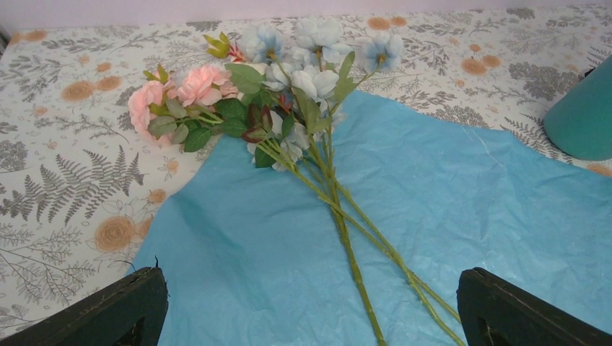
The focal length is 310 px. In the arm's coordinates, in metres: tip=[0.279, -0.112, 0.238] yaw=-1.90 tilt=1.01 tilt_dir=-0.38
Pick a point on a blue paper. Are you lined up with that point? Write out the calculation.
Blue paper: pixel (475, 203)
Spot straight below the gripper: (295, 343)
Gap right in the picture ≈ 0.212 m
Gap up in the picture ≈ 0.150 m
Picture right, in the arm's axes = (cos(yaw), sin(yaw)) = (cos(-1.90), sin(-1.90)) = (-0.323, -0.946)
Picture up, in the arm's axes = (-sin(yaw), cos(yaw)) = (0.946, -0.323)
Move = gap right · picture right + gap up · picture up = 0.212 · (-0.323, -0.946) + 0.150 · (0.946, -0.323) = (0.073, -0.249) m
New position = tip + move = (0.279, -0.112) + (0.073, -0.249) = (0.352, -0.361) m
Distance to move = √(0.073² + (-0.249)²) = 0.259 m
Lined up (within 0.02 m)? 0.259 ≥ 0.02, so no
